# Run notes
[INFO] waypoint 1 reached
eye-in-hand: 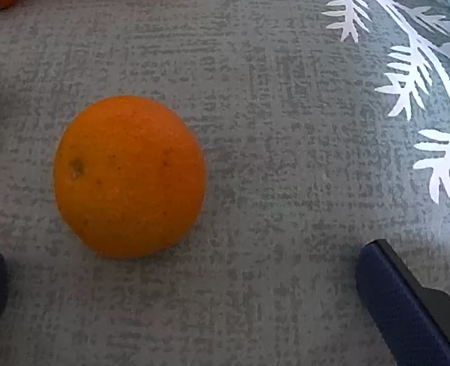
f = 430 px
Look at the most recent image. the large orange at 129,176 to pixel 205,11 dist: 0.092 m
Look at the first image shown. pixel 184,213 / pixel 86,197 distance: 0.023 m
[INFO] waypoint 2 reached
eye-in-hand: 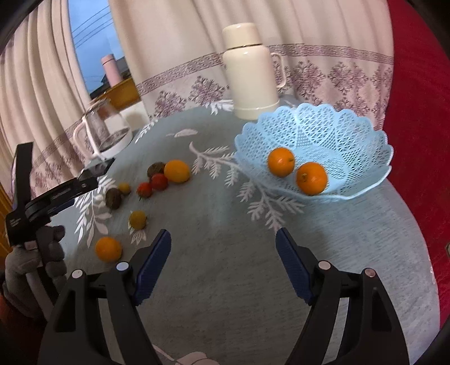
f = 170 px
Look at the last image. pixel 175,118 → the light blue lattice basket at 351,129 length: 0.502 m
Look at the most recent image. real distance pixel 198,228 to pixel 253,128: 0.175 m
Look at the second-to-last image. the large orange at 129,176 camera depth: 0.092 m
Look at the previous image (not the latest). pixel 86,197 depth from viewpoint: 0.093 m
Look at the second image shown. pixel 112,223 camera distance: 0.251 m
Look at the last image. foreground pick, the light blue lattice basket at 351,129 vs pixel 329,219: pixel 329,219
